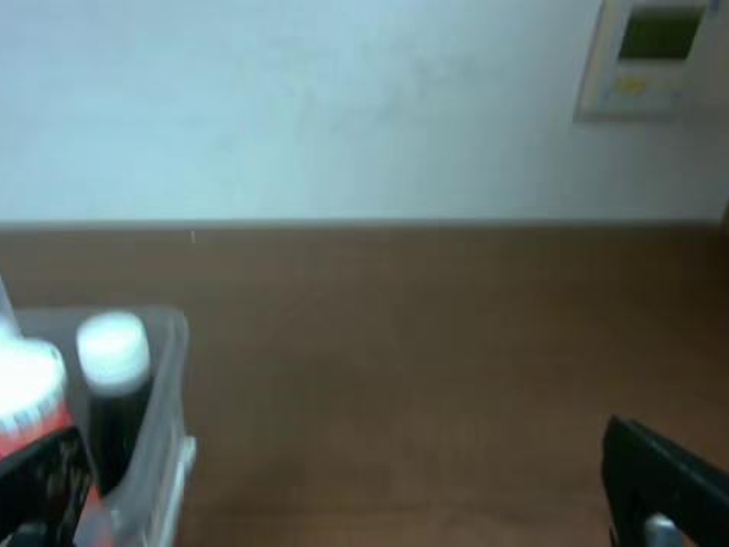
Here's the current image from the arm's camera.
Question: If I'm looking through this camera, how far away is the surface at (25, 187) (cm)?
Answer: ~56.7 centimeters

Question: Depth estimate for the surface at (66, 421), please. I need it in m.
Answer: ~0.169 meters

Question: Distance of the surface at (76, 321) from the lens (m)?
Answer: ~0.254 meters

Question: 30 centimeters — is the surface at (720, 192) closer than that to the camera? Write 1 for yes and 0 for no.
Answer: 0

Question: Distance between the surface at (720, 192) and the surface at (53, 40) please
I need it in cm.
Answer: ~85.7 centimeters

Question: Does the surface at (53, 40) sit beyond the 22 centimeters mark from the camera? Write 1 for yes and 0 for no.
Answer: 1

